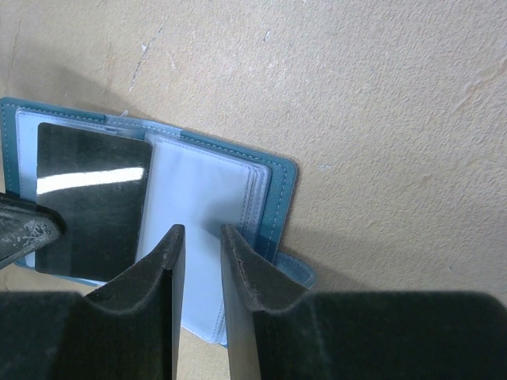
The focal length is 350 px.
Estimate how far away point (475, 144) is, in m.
0.105
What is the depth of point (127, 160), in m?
0.166
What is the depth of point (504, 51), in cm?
9.7
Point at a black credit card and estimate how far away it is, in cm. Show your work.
Pixel: (93, 164)
Endpoints: (37, 196), (142, 212)
Size in pixels = √((142 - 37)² + (212 - 196)²) = 106 px
Physical size ≈ 5.6 cm
Distance from the camera = focal length × physical size / size in pixels = 350 × 5.6 / 106 = 18.5 cm
